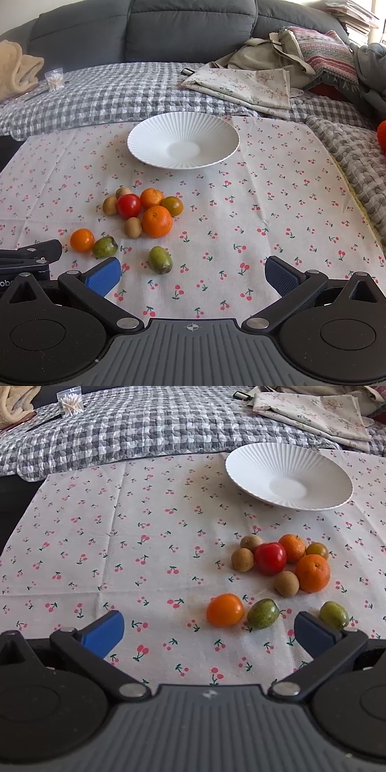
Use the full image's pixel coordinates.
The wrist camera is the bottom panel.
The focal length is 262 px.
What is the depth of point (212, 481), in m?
0.441
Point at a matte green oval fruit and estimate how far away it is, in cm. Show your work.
Pixel: (263, 613)
Endpoints: (249, 628), (275, 602)
Size in the image = sqrt((275 - 249)**2 + (628 - 602)**2) = 37 px
Physical size ~ 3.6 cm
Depth = focal length * physical size / size in the image = 262 * 3.6 / 37 = 25.5 cm
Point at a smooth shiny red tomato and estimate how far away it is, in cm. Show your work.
Pixel: (270, 558)
Endpoints: (270, 542), (270, 576)
Size in the image = 576 - 542 = 34 px
Physical size ~ 3.9 cm
Depth = focal length * physical size / size in the image = 262 * 3.9 / 34 = 30.1 cm
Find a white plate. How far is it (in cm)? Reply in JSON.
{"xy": [247, 466], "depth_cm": 43.5}
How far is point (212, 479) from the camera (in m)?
0.443
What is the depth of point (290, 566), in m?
0.313
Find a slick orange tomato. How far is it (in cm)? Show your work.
Pixel: (224, 610)
Endpoints: (206, 610), (244, 610)
Size in the image = 244 - 206 = 38 px
Physical size ~ 3.9 cm
Depth = focal length * physical size / size in the image = 262 * 3.9 / 38 = 26.9 cm
